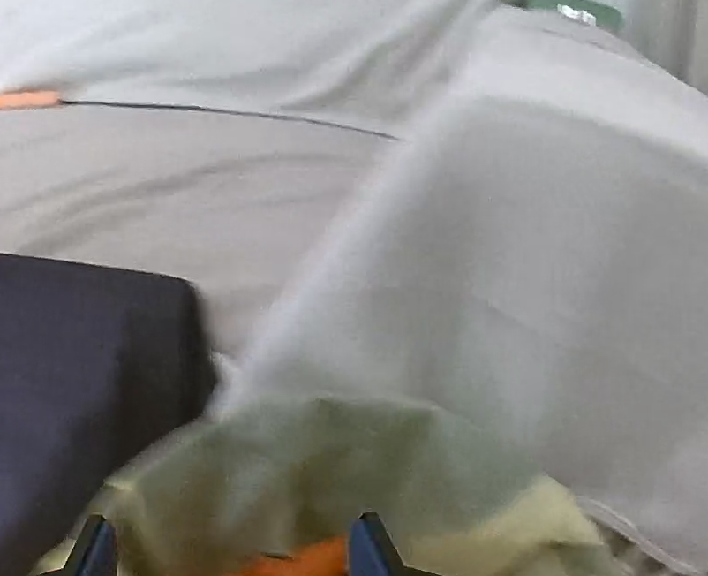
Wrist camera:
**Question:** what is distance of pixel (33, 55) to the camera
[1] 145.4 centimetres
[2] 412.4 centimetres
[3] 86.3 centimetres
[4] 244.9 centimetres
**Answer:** [3]

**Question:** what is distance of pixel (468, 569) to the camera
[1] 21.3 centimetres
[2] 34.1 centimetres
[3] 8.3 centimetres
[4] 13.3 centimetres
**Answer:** [1]

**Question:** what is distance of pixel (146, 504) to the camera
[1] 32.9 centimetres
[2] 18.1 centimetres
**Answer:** [2]

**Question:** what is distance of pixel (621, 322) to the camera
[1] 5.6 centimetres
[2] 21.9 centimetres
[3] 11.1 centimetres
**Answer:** [2]

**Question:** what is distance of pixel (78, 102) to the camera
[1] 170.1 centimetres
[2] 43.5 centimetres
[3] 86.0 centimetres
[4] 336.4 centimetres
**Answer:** [3]

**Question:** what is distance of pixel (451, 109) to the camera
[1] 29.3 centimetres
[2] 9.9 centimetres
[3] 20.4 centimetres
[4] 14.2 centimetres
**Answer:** [3]

